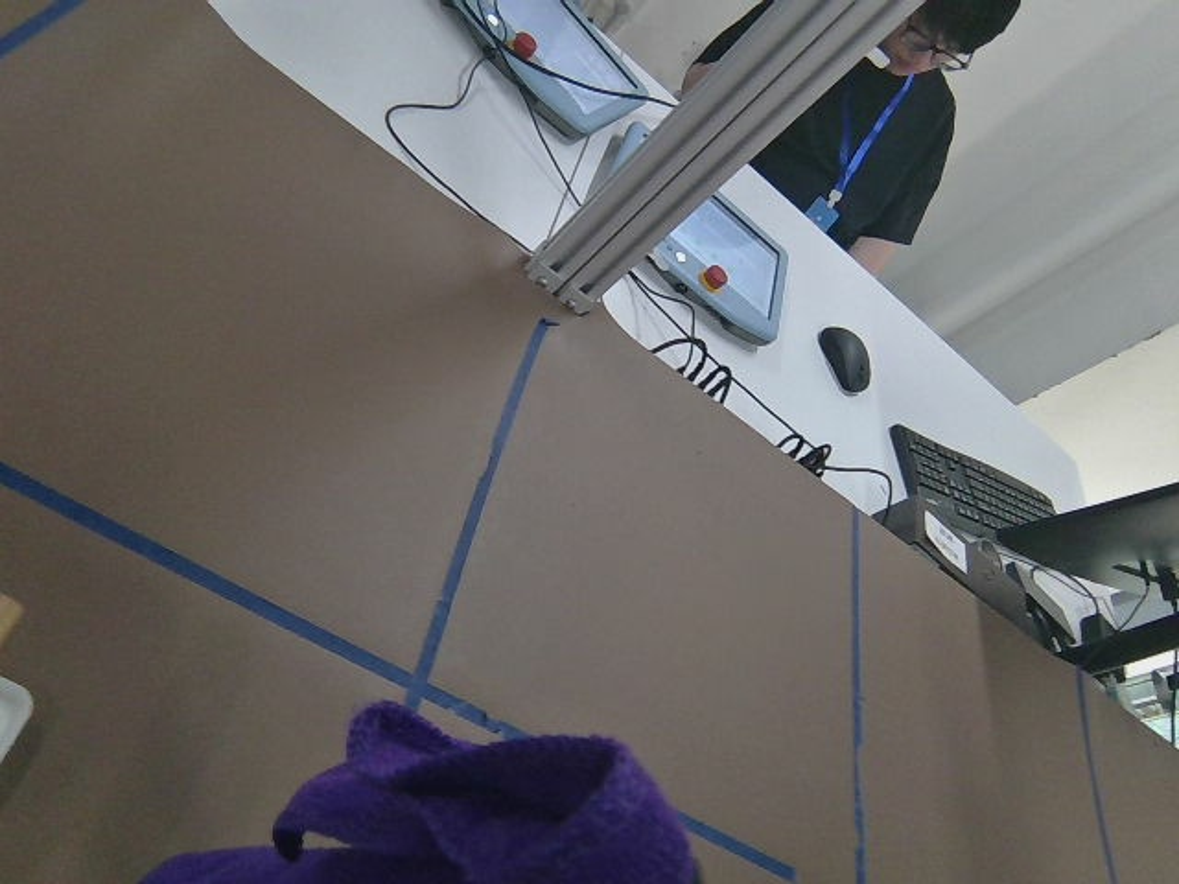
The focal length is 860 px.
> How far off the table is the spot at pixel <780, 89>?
10.3 inches
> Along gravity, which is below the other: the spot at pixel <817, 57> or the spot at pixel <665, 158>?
The spot at pixel <665, 158>
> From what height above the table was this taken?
18.3 inches
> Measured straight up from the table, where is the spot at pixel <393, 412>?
0.0 inches
